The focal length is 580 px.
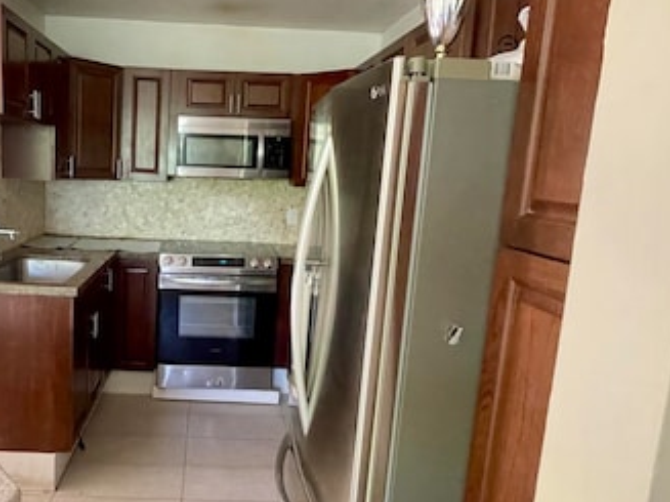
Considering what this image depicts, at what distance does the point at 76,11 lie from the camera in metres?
3.54

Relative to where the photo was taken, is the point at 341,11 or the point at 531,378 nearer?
the point at 531,378

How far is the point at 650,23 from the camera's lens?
1.72ft

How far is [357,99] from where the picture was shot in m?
1.34

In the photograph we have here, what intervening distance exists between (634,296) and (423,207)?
655 millimetres

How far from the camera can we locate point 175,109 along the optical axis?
141 inches

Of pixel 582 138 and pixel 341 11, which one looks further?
pixel 341 11

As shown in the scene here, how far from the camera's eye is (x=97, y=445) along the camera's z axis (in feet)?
9.41

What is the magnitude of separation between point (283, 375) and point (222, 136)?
5.18 feet

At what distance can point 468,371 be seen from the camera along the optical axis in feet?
4.06

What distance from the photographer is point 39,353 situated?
2323 millimetres

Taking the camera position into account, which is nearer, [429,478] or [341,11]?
[429,478]

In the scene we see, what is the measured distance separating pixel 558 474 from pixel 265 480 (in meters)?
2.40

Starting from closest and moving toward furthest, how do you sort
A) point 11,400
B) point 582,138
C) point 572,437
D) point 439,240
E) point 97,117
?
point 572,437
point 582,138
point 439,240
point 11,400
point 97,117

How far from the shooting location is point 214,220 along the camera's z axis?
160 inches

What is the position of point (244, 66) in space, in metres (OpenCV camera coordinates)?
(-0.65, -1.29, 3.97)

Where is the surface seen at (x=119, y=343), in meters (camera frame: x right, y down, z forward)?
(-1.35, 0.58, 3.42)

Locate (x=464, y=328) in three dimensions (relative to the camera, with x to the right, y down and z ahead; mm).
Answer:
(241, 154, 1217)

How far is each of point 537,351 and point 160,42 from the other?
141 inches

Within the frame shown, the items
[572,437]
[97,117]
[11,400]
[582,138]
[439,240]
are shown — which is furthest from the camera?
[97,117]

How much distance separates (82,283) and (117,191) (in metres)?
1.54

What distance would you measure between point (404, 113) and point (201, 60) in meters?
3.12

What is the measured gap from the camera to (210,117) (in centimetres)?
359
